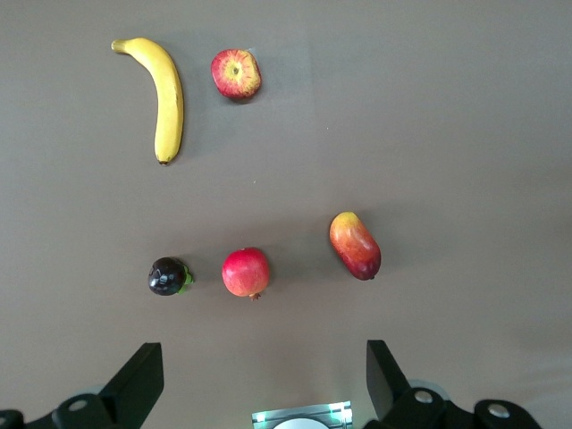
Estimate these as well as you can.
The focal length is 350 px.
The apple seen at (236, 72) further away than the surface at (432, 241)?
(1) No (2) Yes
1
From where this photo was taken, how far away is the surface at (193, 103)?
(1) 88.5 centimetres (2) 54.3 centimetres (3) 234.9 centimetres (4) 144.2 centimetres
2
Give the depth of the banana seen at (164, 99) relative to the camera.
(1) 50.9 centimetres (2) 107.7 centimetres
1
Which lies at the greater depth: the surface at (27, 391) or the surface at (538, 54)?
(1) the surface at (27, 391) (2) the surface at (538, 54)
1
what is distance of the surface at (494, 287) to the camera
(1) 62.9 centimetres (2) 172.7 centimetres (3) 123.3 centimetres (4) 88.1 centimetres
1
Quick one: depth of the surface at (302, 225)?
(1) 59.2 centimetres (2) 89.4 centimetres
1
